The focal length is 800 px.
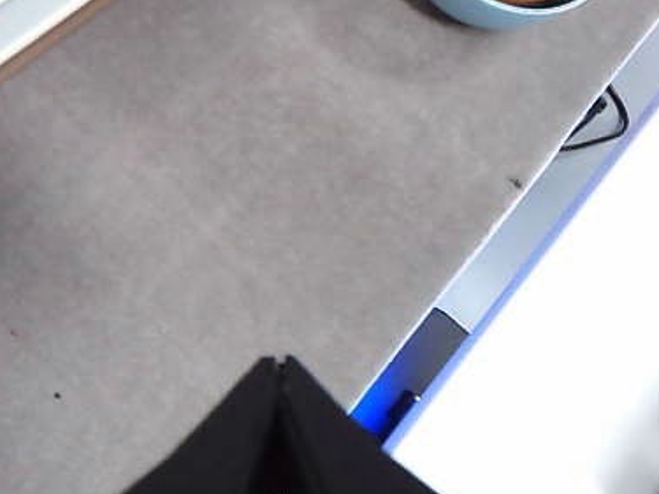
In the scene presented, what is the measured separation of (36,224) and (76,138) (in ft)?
0.163

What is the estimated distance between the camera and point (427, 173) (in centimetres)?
45.0

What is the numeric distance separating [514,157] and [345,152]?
10.1 cm

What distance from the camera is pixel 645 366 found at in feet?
1.462

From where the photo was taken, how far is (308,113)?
0.439 metres

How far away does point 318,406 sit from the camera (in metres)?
0.110

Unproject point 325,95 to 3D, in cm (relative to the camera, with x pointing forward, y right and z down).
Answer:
(44.5, -0.2, -8.5)

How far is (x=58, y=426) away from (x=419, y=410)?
179 mm

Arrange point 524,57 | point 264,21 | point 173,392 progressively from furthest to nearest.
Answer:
point 524,57, point 264,21, point 173,392

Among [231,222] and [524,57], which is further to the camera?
[524,57]

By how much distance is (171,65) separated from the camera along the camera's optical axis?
0.425 meters

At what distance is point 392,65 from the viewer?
1.511ft

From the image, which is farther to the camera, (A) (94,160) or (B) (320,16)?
(B) (320,16)

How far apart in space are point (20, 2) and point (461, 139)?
0.807 feet

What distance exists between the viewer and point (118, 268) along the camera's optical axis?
1.288 feet

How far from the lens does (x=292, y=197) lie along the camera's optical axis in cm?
42.5

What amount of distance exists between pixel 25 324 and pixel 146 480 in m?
0.311

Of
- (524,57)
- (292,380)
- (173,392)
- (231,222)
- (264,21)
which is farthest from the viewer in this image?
(524,57)

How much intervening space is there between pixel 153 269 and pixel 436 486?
177mm

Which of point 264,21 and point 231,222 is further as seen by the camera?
point 264,21

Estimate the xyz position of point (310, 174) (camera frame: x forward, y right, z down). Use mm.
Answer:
(431, -10, -39)

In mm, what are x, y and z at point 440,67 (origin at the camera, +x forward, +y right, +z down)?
(468, 64, -105)

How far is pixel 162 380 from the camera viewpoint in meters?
0.386
